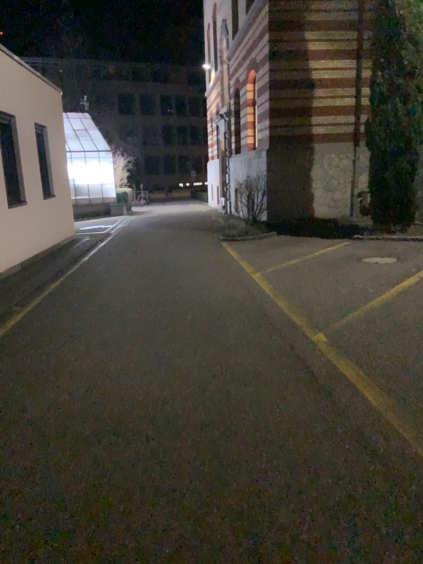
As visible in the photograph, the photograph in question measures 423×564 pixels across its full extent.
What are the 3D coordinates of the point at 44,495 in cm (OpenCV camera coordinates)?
(-84, 111, 235)

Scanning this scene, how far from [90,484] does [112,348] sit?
2.09 metres

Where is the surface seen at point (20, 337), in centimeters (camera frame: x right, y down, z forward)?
(-202, 65, 493)

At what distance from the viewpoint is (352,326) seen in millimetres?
4613

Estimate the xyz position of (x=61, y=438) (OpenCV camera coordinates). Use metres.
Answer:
(-0.92, 1.00, 2.88)

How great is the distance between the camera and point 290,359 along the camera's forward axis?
12.9ft

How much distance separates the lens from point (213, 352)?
4.20m

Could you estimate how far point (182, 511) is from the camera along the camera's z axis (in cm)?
218

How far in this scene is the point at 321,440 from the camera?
269cm

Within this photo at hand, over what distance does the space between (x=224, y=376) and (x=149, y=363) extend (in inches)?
28.6

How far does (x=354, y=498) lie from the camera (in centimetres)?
220

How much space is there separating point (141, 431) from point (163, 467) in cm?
42

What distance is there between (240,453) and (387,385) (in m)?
1.32

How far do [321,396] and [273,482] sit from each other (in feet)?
3.34

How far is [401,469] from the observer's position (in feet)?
7.82

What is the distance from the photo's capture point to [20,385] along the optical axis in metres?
3.71

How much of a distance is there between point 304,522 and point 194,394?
57.3 inches

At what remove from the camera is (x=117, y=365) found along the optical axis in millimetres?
4004
